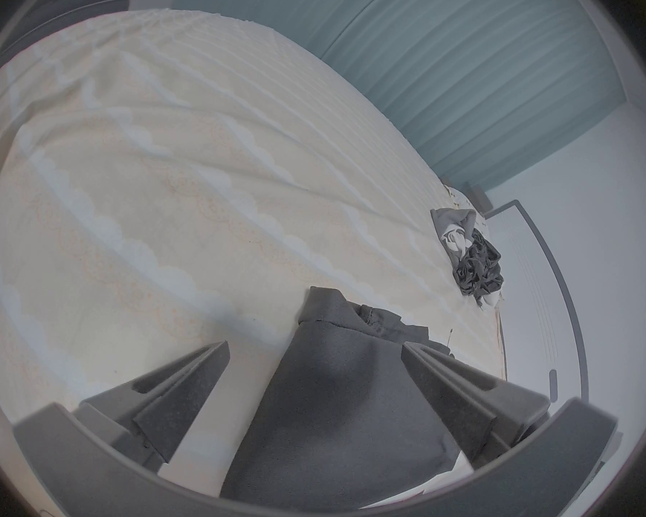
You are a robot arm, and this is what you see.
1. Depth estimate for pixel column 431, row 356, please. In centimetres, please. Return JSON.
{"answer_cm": 7.3}
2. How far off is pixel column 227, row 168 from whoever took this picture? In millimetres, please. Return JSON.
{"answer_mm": 136}
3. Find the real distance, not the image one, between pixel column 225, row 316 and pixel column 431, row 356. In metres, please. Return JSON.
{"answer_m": 0.112}
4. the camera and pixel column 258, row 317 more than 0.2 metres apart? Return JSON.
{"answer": false}
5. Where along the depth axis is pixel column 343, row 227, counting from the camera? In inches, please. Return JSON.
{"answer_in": 7.9}
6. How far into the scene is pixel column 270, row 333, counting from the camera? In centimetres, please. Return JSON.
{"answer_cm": 11.6}
